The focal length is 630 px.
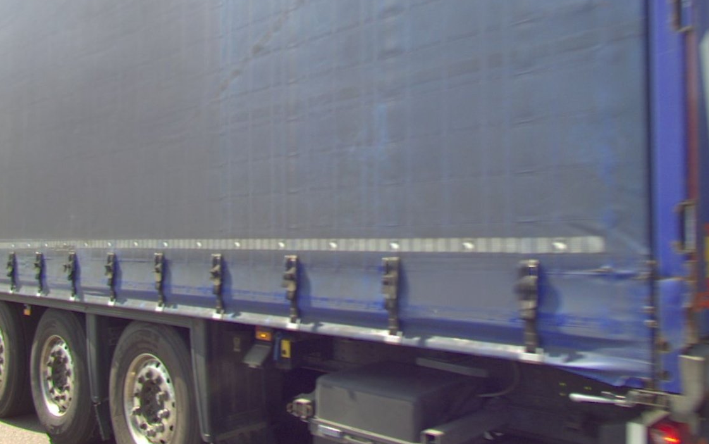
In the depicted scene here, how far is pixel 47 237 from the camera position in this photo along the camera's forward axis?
4486 mm

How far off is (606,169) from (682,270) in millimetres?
355

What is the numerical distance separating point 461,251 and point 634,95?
2.39 ft

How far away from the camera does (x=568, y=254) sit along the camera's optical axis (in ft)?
6.62

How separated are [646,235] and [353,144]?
119cm

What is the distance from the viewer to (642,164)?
1.88 m

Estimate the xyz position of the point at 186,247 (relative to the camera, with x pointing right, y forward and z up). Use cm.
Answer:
(-90, 333, -13)

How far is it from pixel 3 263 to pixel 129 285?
2.07 m

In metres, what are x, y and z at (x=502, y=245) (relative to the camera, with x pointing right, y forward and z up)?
(0.50, 2.16, -0.08)

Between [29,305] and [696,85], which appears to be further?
[29,305]

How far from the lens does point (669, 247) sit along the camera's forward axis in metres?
1.80

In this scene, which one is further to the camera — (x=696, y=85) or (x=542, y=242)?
(x=542, y=242)

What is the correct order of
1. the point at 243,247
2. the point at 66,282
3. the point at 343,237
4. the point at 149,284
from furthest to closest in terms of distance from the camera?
the point at 66,282
the point at 149,284
the point at 243,247
the point at 343,237

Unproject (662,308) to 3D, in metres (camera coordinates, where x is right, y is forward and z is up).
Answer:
(0.87, 1.84, -0.24)

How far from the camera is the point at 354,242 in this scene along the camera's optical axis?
259cm

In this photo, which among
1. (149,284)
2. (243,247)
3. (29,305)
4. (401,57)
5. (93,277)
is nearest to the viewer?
(401,57)

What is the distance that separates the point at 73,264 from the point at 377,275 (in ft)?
8.65

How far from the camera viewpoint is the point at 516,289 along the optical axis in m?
2.10

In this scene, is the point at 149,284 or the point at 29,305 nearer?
the point at 149,284

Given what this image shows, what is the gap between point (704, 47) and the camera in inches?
70.2

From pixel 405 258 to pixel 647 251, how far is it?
2.78 feet

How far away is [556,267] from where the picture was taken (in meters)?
2.03

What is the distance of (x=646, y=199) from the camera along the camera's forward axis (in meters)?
1.87
